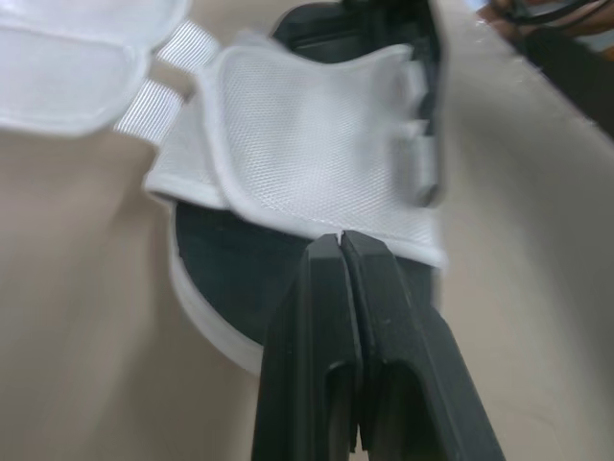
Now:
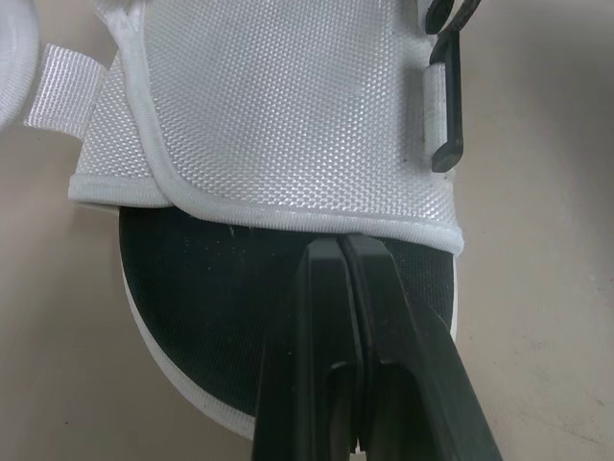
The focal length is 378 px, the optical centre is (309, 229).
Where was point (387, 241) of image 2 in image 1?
[400, 260]
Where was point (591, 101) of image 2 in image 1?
[526, 178]
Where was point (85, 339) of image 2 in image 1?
[158, 329]
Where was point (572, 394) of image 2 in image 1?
[528, 374]
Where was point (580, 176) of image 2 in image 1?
[523, 228]
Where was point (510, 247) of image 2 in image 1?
[480, 274]
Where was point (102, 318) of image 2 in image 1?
[171, 313]
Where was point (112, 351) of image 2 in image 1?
[184, 338]
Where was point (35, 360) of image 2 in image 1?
[114, 345]
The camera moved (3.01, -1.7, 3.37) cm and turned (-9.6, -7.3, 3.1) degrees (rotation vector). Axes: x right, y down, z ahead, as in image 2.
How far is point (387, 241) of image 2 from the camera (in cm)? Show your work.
Match in image 1: (400, 260)
Lens distortion: small
Without the rotation = (400, 260) rotated by (9.6, 7.3, -3.1) degrees = (453, 190)
Shift in x = 453 - 387 = 66 px
Pixels from centre = 453 - 309 = 144 px
Depth = (focal length × move right - pixels from centre × move ahead) / shift = (378 × 3.01 - 144 × 3.37) / 66 = (1137.78 - 485.28) / 66 = 652.5 / 66 = 9.9 cm
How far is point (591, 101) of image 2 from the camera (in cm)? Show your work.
Match in image 1: (526, 178)
Lens distortion: small
Without the rotation = (526, 178) rotated by (9.6, 7.3, -3.1) degrees = (602, 89)
Shift in y = 89 - 101 = -12 px
Pixels from centre = 89 - 229 = -140 px
Depth = (focal length × move down - pixels from centre × move ahead) / shift = (378 × (-1.7) - (-140) × 3.37) / (-12) = (-642.6 - (-471.8)) / (-12) = -170.8 / (-12) = 14.2 cm
